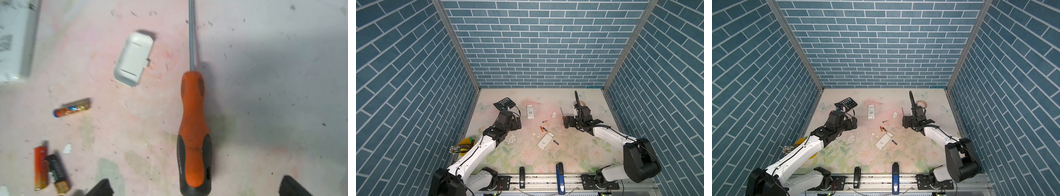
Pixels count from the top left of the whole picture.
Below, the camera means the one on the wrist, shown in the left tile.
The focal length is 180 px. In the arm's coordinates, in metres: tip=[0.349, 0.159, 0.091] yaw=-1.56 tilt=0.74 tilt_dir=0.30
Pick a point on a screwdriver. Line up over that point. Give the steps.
Screwdriver: at (193, 126)
Where the gripper would land: (207, 169)
Error right in the picture ≈ -0.011 m
Error up in the picture ≈ 0.029 m
Picture right, in the arm's axes = (cos(yaw), sin(yaw)) = (cos(-1.56), sin(-1.56)) = (0.011, -1.000)
Picture up, in the arm's axes = (-sin(yaw), cos(yaw)) = (1.000, 0.011)
Move = error right * picture right + error up * picture up = -0.011 * (0.011, -1.000) + 0.029 * (1.000, 0.011) = (0.029, 0.011) m
Target = tip + move = (0.349, 0.159) + (0.029, 0.011) = (0.378, 0.170) m
Length of the move = sqrt(0.029^2 + 0.011^2) = 0.031 m
Already lined up (within 0.02 m)? 0.031 >= 0.02, so no
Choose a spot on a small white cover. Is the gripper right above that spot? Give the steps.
Small white cover: at (134, 58)
Where the gripper would land: (207, 169)
Error right in the picture ≈ -0.088 m
Error up in the picture ≈ 0.101 m
Picture right, in the arm's axes = (cos(yaw), sin(yaw)) = (cos(-1.56), sin(-1.56)) = (0.011, -1.000)
Picture up, in the arm's axes = (-sin(yaw), cos(yaw)) = (1.000, 0.011)
Move = error right * picture right + error up * picture up = -0.088 * (0.011, -1.000) + 0.101 * (1.000, 0.011) = (0.100, 0.089) m
Target = tip + move = (0.349, 0.159) + (0.100, 0.089) = (0.449, 0.248) m
Length of the move = sqrt(0.100^2 + 0.089^2) = 0.134 m
Lined up (within 0.02 m)? 0.134 >= 0.02, so no
